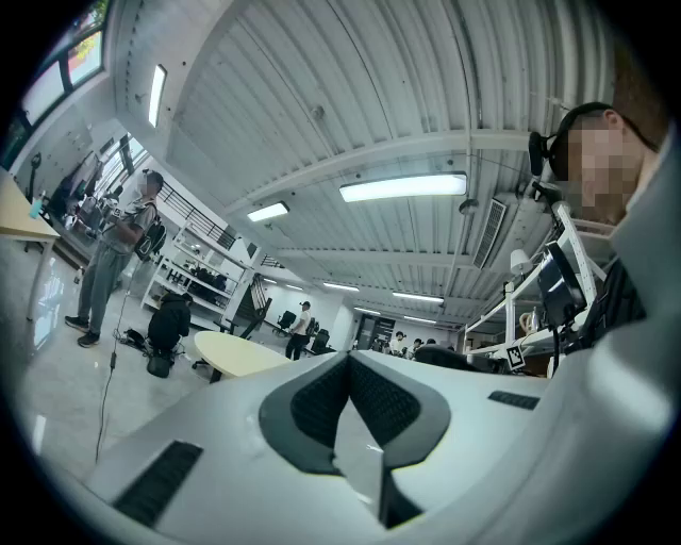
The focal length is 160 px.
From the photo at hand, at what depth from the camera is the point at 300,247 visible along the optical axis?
161.26 inches

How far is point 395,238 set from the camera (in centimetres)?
259.1

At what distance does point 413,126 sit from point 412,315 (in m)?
5.451

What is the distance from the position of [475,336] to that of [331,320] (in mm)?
4342

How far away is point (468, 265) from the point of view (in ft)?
7.174

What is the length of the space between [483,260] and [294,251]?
4161 mm

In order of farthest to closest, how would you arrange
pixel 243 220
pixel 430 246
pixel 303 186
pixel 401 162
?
pixel 243 220 → pixel 430 246 → pixel 303 186 → pixel 401 162

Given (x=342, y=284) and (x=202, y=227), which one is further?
(x=202, y=227)

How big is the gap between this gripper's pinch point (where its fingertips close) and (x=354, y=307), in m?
6.198

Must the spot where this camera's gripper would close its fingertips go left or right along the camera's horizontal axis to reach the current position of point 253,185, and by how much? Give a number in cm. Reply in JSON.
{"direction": "left", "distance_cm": 153.3}

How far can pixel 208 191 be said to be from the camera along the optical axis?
110.54 inches

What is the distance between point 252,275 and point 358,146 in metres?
3.990

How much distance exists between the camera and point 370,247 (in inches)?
120.03

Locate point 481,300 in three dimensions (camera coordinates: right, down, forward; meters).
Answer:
(3.616, 0.812, 3.396)

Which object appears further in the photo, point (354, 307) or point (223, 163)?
point (354, 307)

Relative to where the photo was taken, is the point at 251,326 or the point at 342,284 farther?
the point at 342,284

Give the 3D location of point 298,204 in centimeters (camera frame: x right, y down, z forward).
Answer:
(-75.5, -110.3, 256.9)

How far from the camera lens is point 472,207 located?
3.805 ft

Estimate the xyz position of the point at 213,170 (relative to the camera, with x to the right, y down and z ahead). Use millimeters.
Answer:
(-2373, -1816, 2188)

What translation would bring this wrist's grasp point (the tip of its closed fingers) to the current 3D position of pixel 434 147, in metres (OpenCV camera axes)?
(0.733, -1.044, 0.898)

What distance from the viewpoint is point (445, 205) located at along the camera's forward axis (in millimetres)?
1674

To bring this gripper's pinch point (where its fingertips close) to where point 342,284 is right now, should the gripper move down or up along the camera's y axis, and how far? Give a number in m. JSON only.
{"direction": "down", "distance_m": 0.397}

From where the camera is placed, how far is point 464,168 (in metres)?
1.187

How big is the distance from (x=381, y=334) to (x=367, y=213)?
15.948ft

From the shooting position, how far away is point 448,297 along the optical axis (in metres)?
3.834

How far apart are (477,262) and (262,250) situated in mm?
4958

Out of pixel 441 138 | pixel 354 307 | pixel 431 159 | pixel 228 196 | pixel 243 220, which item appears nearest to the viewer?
pixel 441 138
